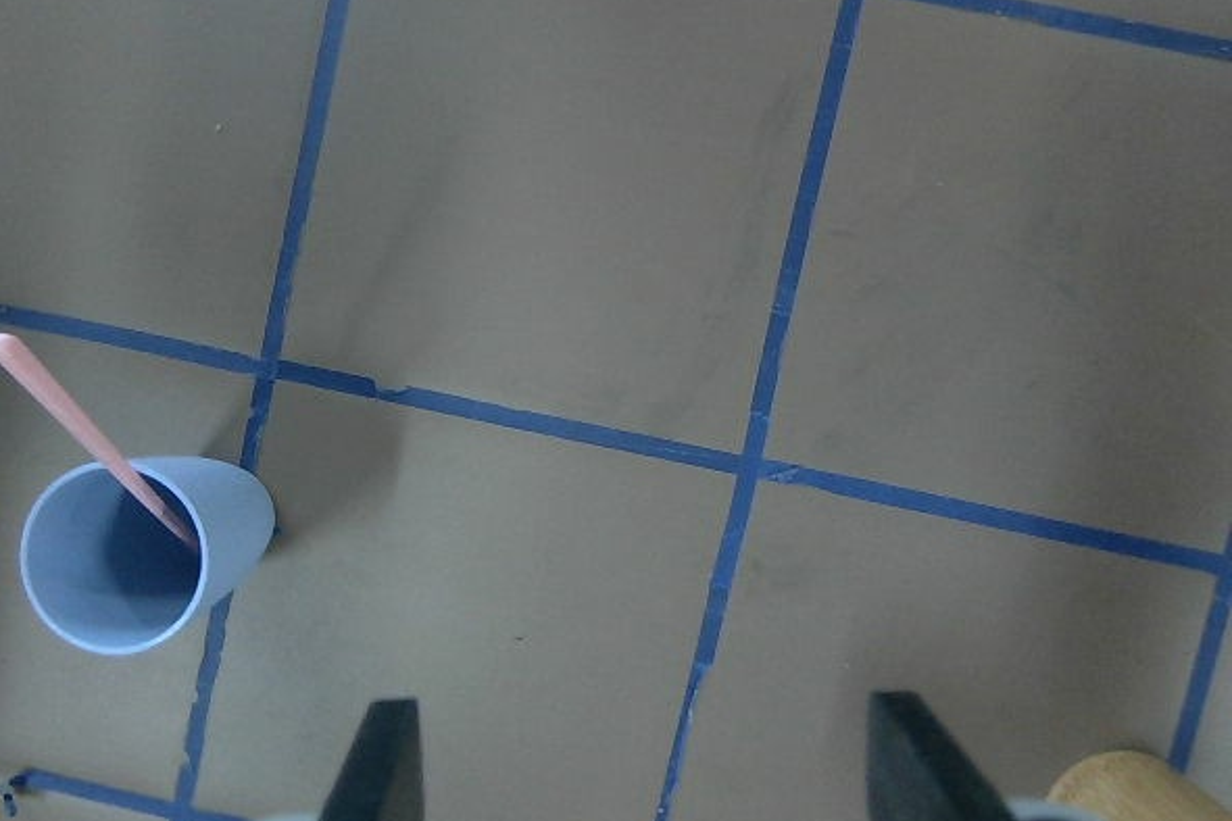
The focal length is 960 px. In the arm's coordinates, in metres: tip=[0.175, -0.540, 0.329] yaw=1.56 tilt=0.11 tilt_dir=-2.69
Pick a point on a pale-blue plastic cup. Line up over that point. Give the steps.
Pale-blue plastic cup: pixel (113, 582)
Where the gripper would land: (627, 503)
Gap right in the picture ≈ -0.235 m
Gap up in the picture ≈ -0.028 m
Picture right, in the arm's axes = (cos(yaw), sin(yaw)) = (cos(1.56), sin(1.56)) = (0.011, 1.000)
Picture up, in the arm's axes = (-sin(yaw), cos(yaw)) = (-1.000, 0.011)
Move = gap right × picture right + gap up × picture up = -0.235 × (0.011, 1.000) + (-0.028) × (-1.000, 0.011) = (0.025, -0.235) m
New position = tip + move = (0.175, -0.540) + (0.025, -0.235) = (0.200, -0.775) m
Length of the move = √(0.025² + (-0.235)²) = 0.236 m
Already lined up (within 0.02 m)? 0.236 ≥ 0.02, so no
